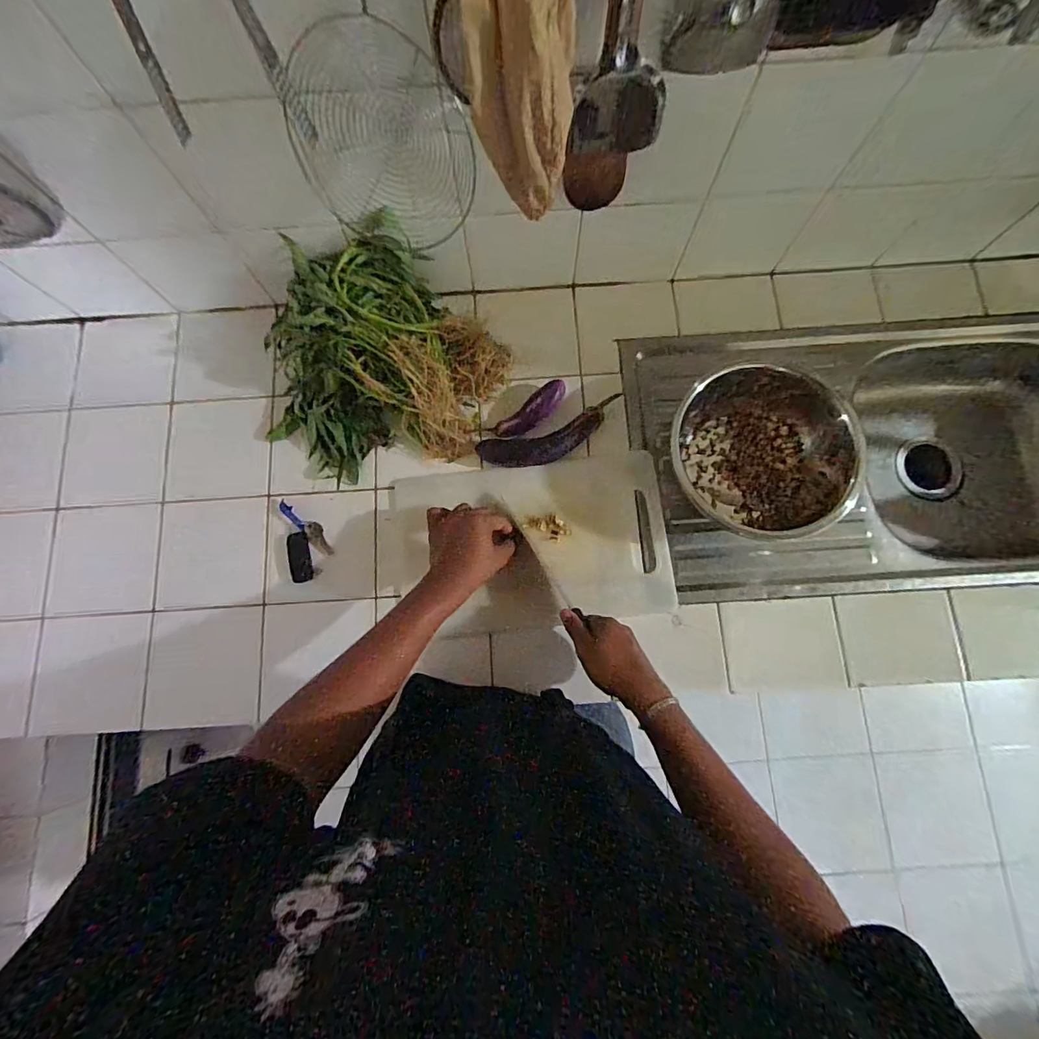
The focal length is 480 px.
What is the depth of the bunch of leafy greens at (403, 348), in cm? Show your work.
Endpoints: (351, 234), (351, 485)
Actual size ≈ 34.7 cm
Apparent size = 485 - 234 = 251 px
Distance from the camera = focal length · actual size / apparent size = 480 · 34.7 / 251 = 66.4 cm
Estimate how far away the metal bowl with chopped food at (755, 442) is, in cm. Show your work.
Endpoints: (670, 451), (862, 451)
Actual size ≈ 25.8 cm
Apparent size = 862 - 670 = 192 px
Distance from the camera = focal length · actual size / apparent size = 480 · 25.8 / 192 = 64.5 cm
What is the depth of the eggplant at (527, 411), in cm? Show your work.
Endpoints: (483, 436), (563, 380)
Actual size ≈ 13.9 cm
Apparent size = √((563 - 483)² + (436 - 380)²) = 98 px
Distance from the camera = focal length · actual size / apparent size = 480 · 13.9 / 98 = 68.1 cm
